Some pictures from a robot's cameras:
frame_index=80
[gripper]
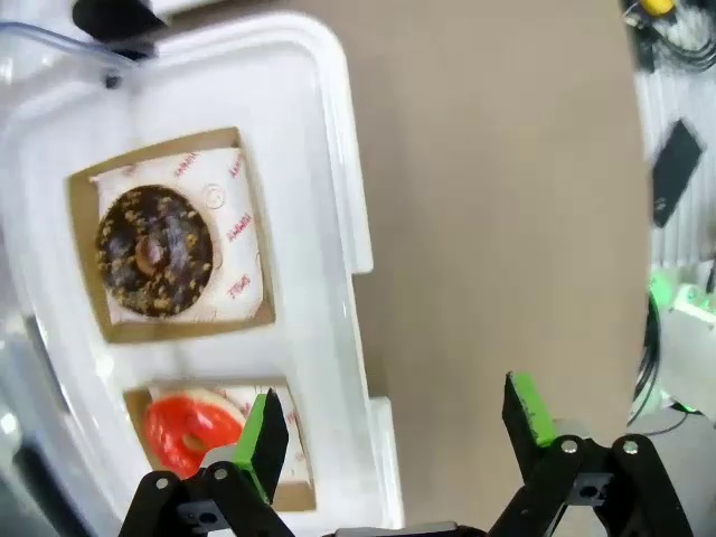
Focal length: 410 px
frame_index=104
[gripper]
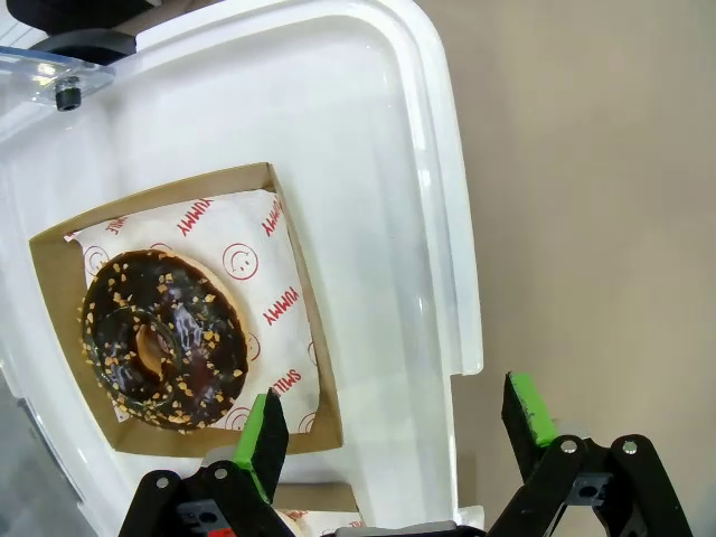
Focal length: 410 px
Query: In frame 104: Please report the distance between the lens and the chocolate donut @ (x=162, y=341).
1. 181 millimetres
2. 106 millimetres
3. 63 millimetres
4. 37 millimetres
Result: 1
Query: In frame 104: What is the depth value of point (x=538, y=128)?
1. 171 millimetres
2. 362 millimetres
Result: 1
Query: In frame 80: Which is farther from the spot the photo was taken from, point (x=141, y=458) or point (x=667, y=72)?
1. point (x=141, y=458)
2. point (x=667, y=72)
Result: 2
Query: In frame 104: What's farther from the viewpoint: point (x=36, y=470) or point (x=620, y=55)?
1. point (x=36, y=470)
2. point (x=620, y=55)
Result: 1
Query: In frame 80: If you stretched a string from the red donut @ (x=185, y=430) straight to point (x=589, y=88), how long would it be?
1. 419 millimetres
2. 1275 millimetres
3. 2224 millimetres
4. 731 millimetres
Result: 1
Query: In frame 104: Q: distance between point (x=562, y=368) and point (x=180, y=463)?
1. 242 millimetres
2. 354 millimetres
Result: 1
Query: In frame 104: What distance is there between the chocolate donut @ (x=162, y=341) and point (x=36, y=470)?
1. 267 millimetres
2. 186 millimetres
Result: 2
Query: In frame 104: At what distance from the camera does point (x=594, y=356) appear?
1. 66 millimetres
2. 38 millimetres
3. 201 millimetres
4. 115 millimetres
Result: 3
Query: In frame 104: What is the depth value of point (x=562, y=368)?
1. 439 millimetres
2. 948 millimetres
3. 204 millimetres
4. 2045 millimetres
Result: 3
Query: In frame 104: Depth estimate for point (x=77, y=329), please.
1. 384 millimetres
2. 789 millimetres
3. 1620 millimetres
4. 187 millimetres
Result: 4
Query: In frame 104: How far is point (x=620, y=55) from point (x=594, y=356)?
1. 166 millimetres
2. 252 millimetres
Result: 1
